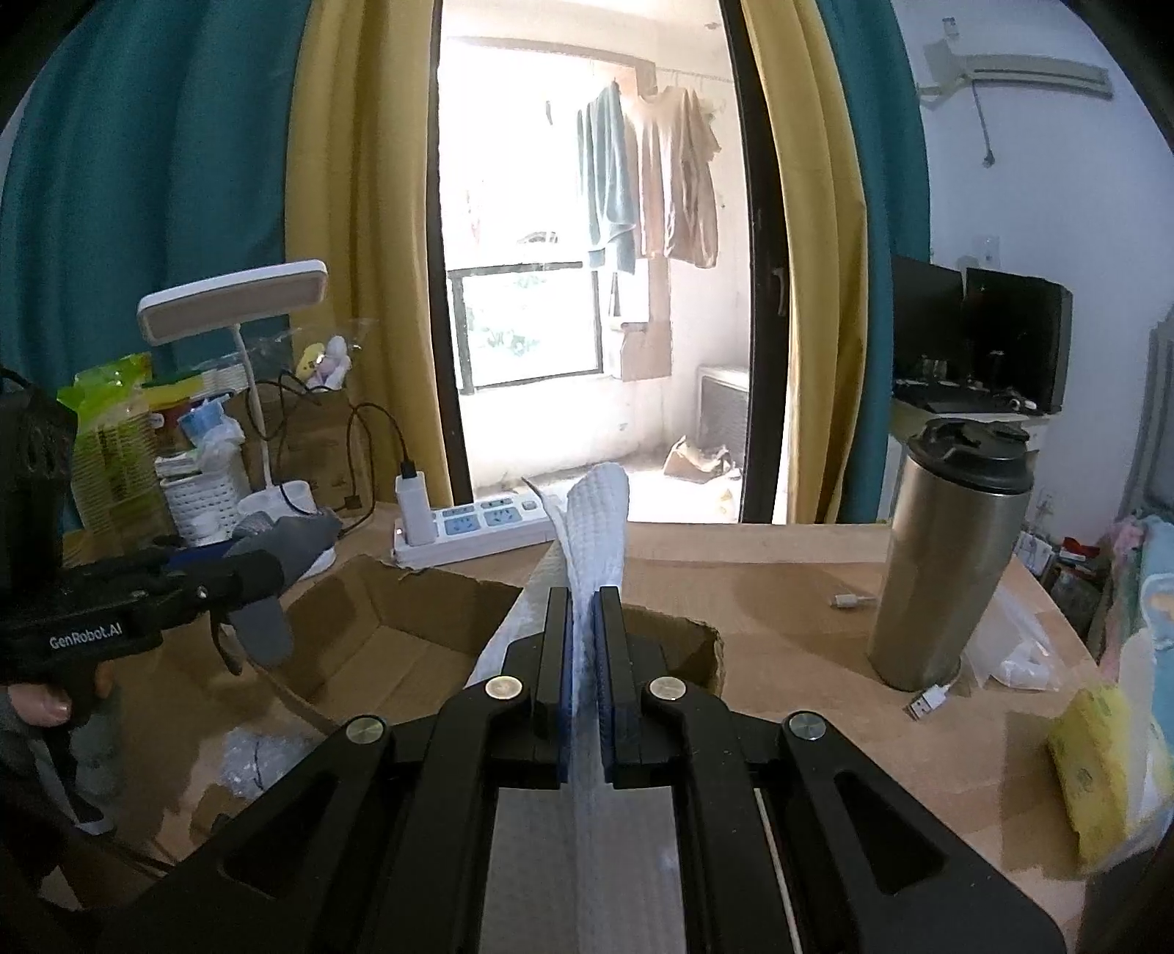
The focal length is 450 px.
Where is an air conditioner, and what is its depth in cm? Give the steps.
Location: (723, 389)
Edges: (720, 446), (724, 366)
Apparent size = √((724 - 720)² + (446 - 366)²) = 80 px
Real size ≈ 44.2 cm
Distance from the camera = focal length × real size / apparent size = 450 × 44.2 / 80 = 248.6 cm
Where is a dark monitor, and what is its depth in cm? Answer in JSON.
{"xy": [927, 293], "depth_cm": 103.7}
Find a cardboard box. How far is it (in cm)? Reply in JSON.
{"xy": [312, 455], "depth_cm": 46.9}
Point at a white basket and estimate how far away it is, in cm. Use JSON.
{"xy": [218, 492], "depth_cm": 37.9}
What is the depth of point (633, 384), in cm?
244.7
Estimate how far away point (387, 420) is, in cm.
59.1
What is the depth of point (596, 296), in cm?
224.6
